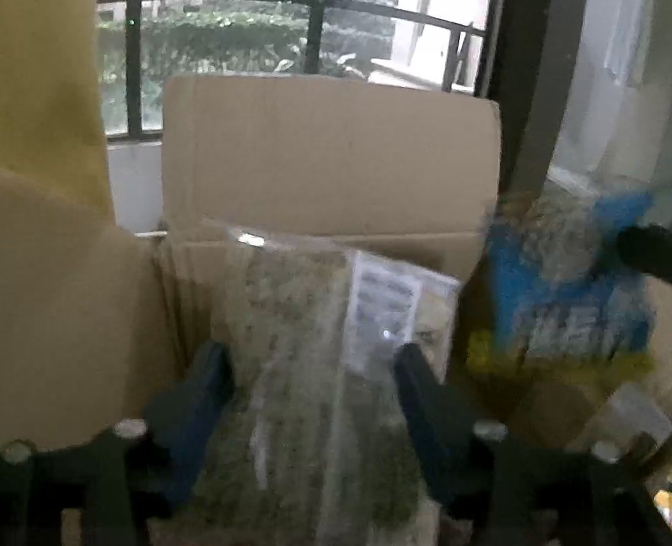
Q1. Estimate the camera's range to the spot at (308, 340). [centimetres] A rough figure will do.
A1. Roughly 12 centimetres.

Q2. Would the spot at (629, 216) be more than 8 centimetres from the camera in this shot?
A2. Yes.

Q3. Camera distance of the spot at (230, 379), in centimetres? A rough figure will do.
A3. Roughly 11 centimetres.

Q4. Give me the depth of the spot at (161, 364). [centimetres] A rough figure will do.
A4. Roughly 21 centimetres.

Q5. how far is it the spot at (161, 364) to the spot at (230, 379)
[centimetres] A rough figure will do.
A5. Roughly 13 centimetres.

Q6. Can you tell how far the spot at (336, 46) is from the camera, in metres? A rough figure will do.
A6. Roughly 1.77 metres.

